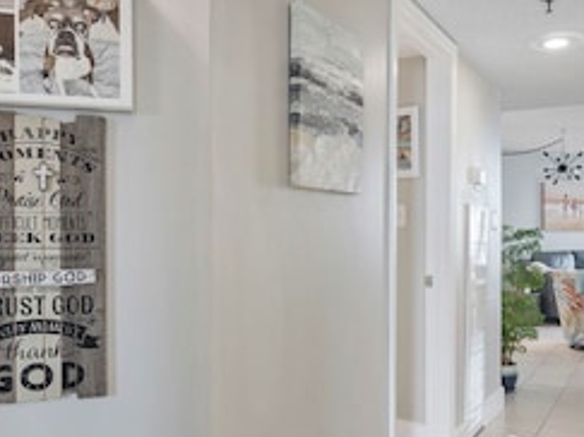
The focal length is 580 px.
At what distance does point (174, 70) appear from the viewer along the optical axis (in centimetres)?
137

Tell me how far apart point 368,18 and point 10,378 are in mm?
1705

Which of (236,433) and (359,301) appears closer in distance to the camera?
(236,433)

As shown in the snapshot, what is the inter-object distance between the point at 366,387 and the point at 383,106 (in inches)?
42.9

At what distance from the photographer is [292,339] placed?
1680 mm

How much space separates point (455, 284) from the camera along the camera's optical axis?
3.03 metres

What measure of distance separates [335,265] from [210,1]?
92 cm

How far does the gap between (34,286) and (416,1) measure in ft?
6.71

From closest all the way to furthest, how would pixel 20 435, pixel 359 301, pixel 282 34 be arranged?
1. pixel 20 435
2. pixel 282 34
3. pixel 359 301

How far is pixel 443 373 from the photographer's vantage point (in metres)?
3.02

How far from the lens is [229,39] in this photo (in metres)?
1.46

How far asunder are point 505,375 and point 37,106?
157 inches

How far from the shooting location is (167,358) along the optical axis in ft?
4.43

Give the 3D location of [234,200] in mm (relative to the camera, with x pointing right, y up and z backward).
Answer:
(-140, 40, -1468)

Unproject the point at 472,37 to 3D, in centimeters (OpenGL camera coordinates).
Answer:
(95, 94, -301)

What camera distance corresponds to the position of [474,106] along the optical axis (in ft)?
11.5

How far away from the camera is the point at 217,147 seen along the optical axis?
141 centimetres

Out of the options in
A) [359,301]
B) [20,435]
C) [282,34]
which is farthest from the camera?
[359,301]

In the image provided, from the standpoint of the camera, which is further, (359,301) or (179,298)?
(359,301)

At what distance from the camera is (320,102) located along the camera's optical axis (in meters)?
1.79

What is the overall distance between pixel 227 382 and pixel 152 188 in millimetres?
507

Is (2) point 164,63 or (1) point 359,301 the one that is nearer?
(2) point 164,63

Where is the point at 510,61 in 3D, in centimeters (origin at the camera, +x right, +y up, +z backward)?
(130, 92, -338)
